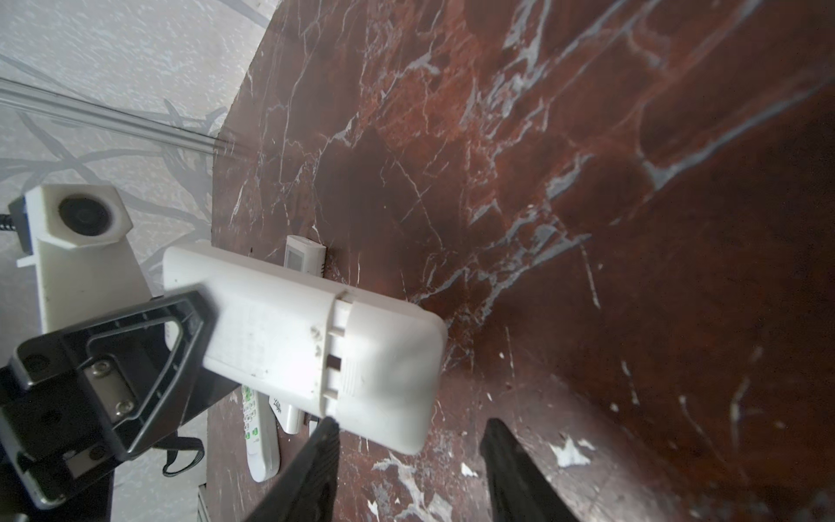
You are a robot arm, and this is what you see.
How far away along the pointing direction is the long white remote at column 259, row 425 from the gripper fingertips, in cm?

I'd say 14.0 centimeters.

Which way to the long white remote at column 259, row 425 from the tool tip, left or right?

Looks like left.

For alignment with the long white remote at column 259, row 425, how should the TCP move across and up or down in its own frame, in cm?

You'd move 14.9 centimeters left and 18.8 centimeters down.

